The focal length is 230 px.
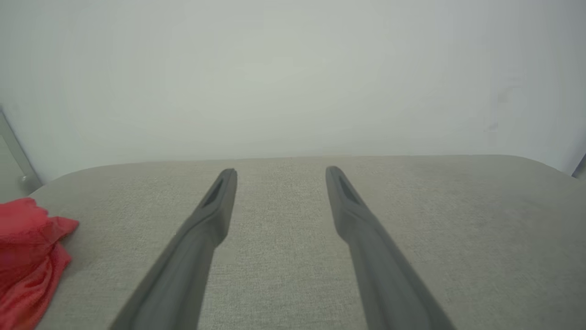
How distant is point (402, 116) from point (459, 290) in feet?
1.745

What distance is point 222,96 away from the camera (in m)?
0.572

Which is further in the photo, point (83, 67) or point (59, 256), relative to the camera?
point (83, 67)

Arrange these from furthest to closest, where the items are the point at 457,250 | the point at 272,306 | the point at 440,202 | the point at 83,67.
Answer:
the point at 83,67
the point at 440,202
the point at 457,250
the point at 272,306

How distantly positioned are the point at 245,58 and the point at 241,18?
85 mm

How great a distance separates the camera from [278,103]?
0.596 metres

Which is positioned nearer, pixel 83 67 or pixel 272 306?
pixel 272 306

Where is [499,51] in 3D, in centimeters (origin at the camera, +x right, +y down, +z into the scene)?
(58.3, -29.9, 60.4)

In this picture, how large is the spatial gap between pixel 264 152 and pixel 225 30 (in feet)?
1.041

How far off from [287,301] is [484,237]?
0.851ft

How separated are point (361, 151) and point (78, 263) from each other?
651 mm

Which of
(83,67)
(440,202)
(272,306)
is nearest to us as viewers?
(272,306)

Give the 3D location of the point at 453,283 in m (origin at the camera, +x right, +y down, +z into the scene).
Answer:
(0.163, 0.127, 0.220)

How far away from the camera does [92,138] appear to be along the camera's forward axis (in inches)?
22.92

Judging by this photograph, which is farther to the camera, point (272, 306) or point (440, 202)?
point (440, 202)

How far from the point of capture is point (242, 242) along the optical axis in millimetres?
259

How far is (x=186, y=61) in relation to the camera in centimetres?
52.8

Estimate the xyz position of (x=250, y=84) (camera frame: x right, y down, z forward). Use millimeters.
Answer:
(-104, -185, 567)

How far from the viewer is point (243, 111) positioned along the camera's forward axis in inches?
23.38

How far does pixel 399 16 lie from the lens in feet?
1.773

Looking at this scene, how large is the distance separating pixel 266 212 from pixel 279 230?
0.039m

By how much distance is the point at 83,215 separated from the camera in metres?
0.298

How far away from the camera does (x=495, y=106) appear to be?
0.676 metres
